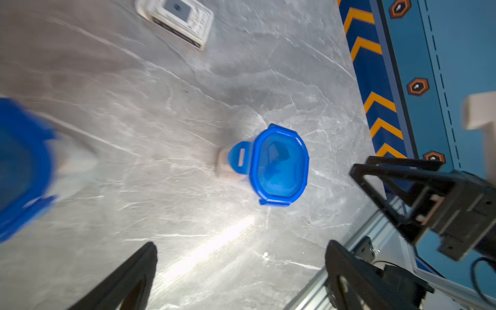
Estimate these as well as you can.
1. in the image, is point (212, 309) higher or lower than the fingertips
lower
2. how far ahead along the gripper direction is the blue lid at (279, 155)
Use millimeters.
approximately 125 mm
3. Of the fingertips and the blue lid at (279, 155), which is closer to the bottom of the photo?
the fingertips
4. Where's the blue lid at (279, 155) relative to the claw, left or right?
right
